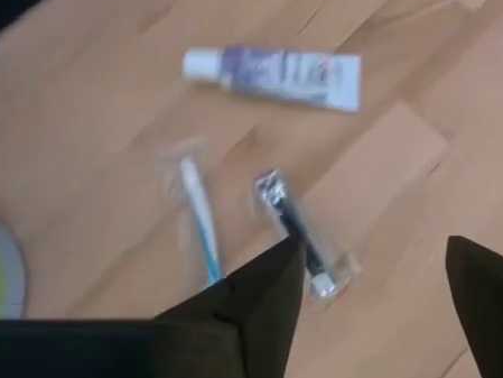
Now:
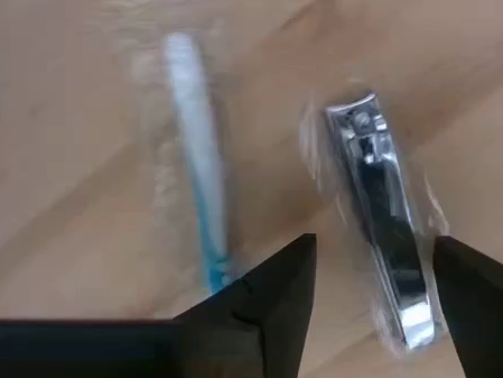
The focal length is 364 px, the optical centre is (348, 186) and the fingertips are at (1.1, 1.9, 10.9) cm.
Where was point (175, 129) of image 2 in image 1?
[187, 203]
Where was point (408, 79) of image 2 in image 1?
[293, 162]
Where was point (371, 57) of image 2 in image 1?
[274, 155]
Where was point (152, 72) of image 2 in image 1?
[174, 178]
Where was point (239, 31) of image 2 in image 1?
[213, 153]
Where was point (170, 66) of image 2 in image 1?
[183, 174]
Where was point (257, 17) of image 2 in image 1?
[221, 146]
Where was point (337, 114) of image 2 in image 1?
[262, 183]
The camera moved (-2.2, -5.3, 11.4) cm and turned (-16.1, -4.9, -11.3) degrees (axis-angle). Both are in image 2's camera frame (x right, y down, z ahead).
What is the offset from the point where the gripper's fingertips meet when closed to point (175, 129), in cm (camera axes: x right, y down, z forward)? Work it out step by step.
Match in image 1: (187, 203)
Lens distortion: small
With the camera's turn undone = (187, 203) rotated by (16.1, 4.9, 11.3) degrees = (228, 71)
Shift in y = 71 - 129 = -58 px
Pixels from centre = 71 - 186 = -115 px
Depth = (focal length × move down - pixels from centre × move ahead) / shift = (364 × (-5.3) - (-115) × 11.4) / (-58) = (-1929.2 - (-1311)) / (-58) = -618.2 / (-58) = 10.7 cm
Right of the camera = (x - centre x) × depth / focal length = (175 - 348) × 10.7 / 364 = -5.1 cm
Down from the camera = (y - centre y) × depth / focal length = (129 - 186) × 10.7 / 364 = -1.7 cm
From the fingertips = (right, down, depth) - fingertips = (-5.1, -1.7, 10.7) - (1.1, 1.9, 10.9) = (-6.2, -3.6, -0.2) cm
Between the fingers? no
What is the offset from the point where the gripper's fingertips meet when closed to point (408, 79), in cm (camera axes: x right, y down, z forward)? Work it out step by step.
Match in image 1: (293, 162)
Lens distortion: small
With the camera's turn undone = (293, 162) rotated by (16.1, 4.9, 11.3) degrees = (339, 48)
Shift in x = 339 - 408 = -69 px
Pixels from centre = 339 - 348 = -9 px
Depth = (focal length × move right - pixels from centre × move ahead) / shift = (364 × (-2.2) - (-9) × 11.4) / (-69) = (-800.8 - (-102.6)) / (-69) = -698.2 / (-69) = 10.1 cm
Right of the camera = (x - centre x) × depth / focal length = (408 - 348) × 10.1 / 364 = 1.7 cm
Down from the camera = (y - centre y) × depth / focal length = (79 - 186) × 10.1 / 364 = -3.0 cm
From the fingertips = (right, down, depth) - fingertips = (1.7, -3.0, 10.1) - (1.1, 1.9, 10.9) = (0.6, -4.9, -0.8) cm
Between the fingers? no
